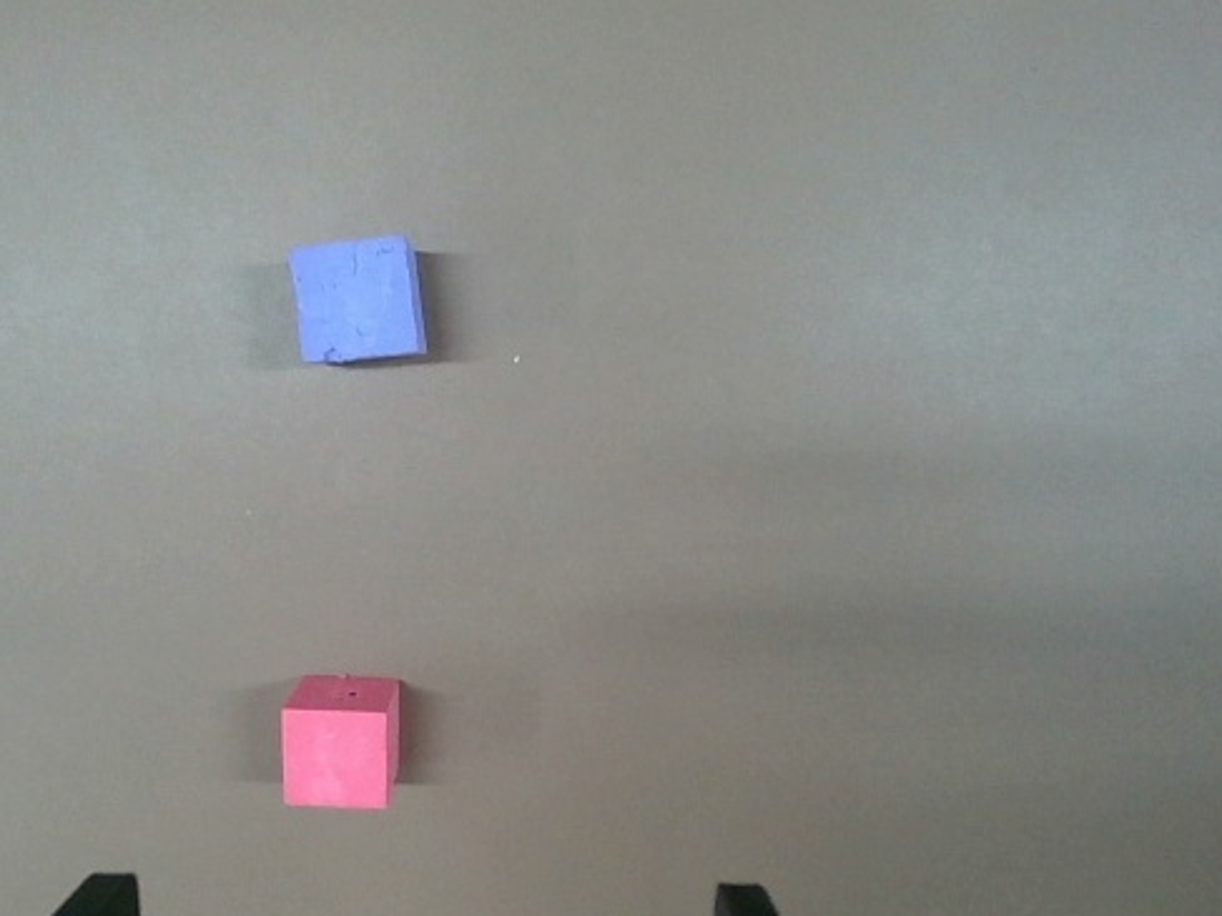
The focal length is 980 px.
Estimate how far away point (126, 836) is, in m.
0.63
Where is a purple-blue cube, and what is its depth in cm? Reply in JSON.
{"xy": [360, 299], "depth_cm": 50.3}
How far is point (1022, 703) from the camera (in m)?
0.60
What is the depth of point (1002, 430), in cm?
56.8
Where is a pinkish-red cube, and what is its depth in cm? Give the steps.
Position in the image: (345, 744)
Endpoints: (337, 806), (342, 676)
Size in pixels = √((342 - 337)² + (806 - 676)²) = 130 px
Actual size ≈ 7.9 cm
Depth = focal length · actual size / size in pixels = 980 · 7.9 / 130 = 59.6 cm
